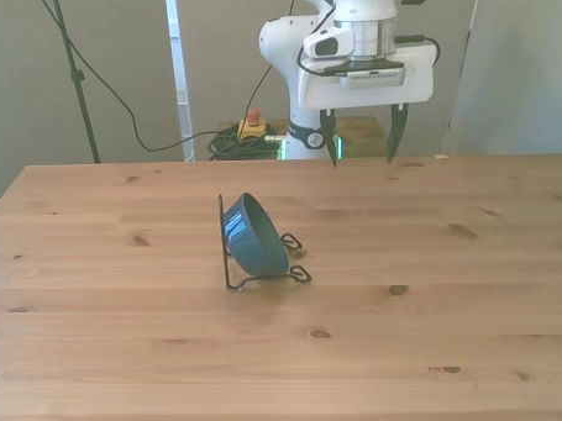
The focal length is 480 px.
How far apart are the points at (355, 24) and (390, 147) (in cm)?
20.2
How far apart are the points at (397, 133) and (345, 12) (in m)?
0.203
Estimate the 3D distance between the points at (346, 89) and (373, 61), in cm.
5.5
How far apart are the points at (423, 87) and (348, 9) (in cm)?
16.0
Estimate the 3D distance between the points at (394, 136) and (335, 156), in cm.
9.4
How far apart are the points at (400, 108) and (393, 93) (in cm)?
3.0
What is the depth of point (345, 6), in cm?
64.9
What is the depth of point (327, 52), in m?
0.671
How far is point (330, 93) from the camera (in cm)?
71.2
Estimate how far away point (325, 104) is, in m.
0.720
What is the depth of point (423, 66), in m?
0.688
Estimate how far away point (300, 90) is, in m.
0.709
